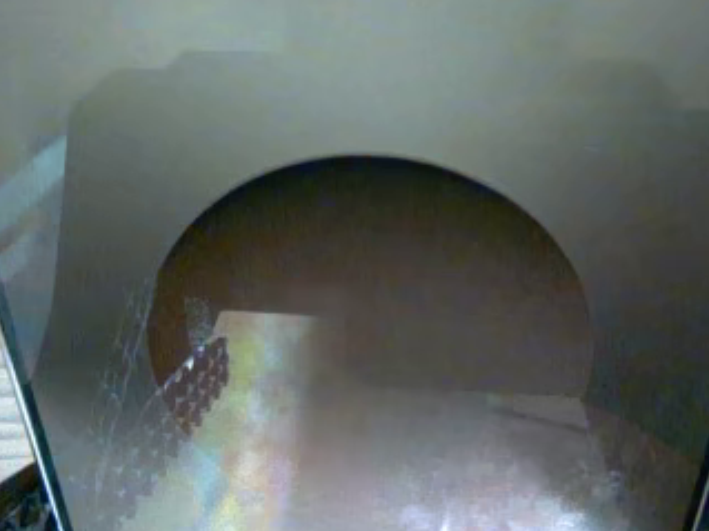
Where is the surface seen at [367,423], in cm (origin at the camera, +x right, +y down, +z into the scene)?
(0.1, 1.7, 7.8)

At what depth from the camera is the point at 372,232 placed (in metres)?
0.07

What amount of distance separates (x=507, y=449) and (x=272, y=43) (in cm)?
4.9

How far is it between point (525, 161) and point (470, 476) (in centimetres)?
3.7

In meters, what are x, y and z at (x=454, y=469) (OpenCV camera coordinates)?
(0.011, 0.023, 0.080)

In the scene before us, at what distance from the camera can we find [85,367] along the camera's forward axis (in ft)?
0.25

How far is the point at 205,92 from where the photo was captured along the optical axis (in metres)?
0.06

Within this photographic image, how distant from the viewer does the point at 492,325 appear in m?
0.07

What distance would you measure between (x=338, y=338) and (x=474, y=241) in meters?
0.02

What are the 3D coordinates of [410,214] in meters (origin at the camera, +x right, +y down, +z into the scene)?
(0.005, -0.005, 0.068)

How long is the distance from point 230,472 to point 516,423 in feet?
0.11

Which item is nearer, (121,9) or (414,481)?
(121,9)

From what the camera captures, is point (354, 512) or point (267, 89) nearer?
point (267, 89)

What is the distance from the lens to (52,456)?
0.271 ft

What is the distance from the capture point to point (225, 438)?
8.0 centimetres

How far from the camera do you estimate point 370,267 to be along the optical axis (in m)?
0.07

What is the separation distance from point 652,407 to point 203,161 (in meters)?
0.05

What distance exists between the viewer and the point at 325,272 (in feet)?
0.23

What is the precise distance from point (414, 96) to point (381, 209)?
11 mm

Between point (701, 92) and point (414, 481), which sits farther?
point (414, 481)

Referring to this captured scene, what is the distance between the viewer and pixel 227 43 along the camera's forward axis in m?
0.06
